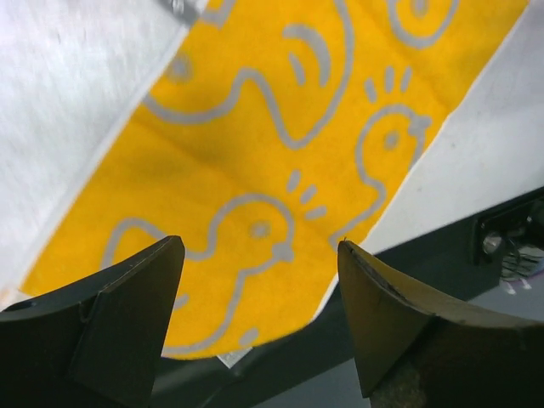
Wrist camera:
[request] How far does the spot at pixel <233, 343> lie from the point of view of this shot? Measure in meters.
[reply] approximately 0.327 m
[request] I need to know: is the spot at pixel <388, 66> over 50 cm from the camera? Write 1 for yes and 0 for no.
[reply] 0
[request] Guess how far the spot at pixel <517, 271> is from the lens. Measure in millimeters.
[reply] approximately 459 mm
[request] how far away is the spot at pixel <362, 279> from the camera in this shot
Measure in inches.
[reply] approximately 4.2 in
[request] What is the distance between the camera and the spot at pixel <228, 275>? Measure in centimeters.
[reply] approximately 29.9 cm
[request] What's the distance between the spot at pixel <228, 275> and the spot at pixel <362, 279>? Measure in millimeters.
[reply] approximately 206 mm
